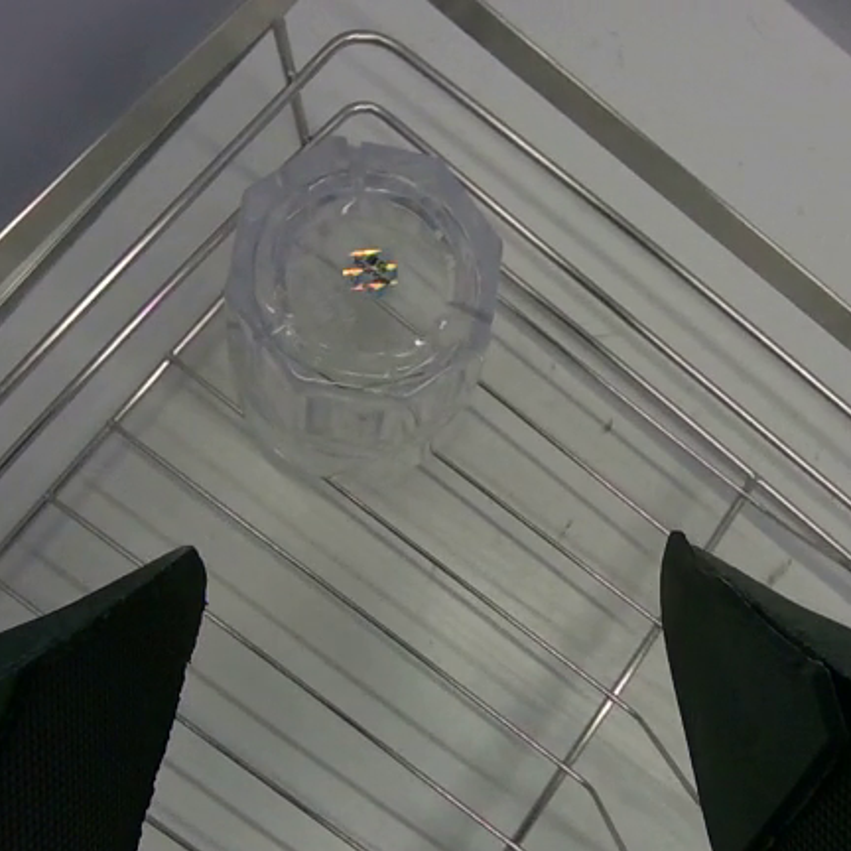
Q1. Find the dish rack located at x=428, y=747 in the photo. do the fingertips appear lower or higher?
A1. higher

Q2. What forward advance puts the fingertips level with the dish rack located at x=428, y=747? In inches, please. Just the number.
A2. 1.3

